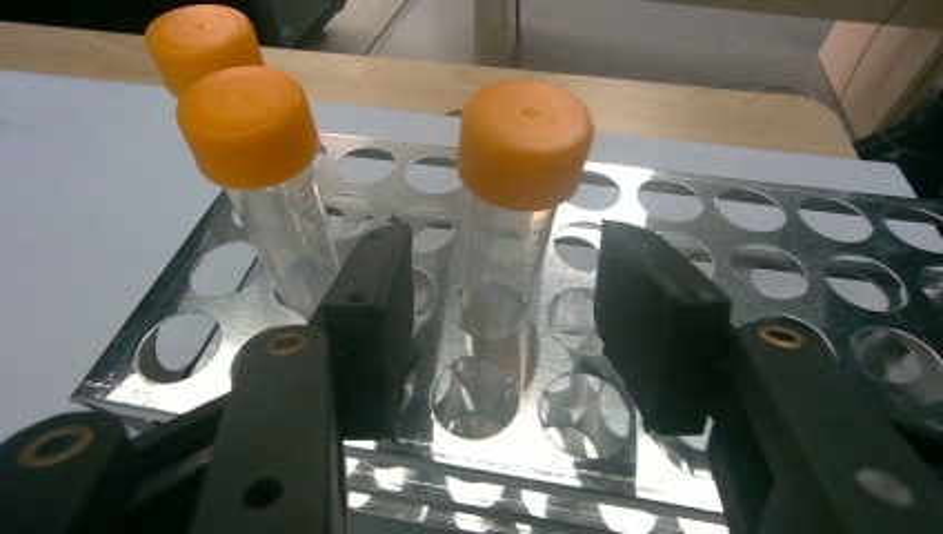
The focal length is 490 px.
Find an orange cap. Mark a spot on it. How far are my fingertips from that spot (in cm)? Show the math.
Where the fingertips would meet: pixel (509, 295), depth ≈ 11.2 cm
Orange cap: pixel (243, 112), depth ≈ 7.7 cm
Forward = object depth − fingertip depth = 7.7 − 11.2 = -3.5 cm
Right of the fingertips ≈ -4.5 cm
Down from the fingertips ≈ -3.1 cm
Straight-line distance = √(forward² + right² + down²) = √((-3.5)² + (-4.5)² + (-3.1)²) = 6.5 cm
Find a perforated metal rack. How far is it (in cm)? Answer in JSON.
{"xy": [525, 455], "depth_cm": 9.2}
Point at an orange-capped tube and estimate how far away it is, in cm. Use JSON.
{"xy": [525, 139], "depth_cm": 7.0}
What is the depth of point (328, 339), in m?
0.07
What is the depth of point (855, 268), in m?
0.13
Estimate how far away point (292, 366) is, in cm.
6.5
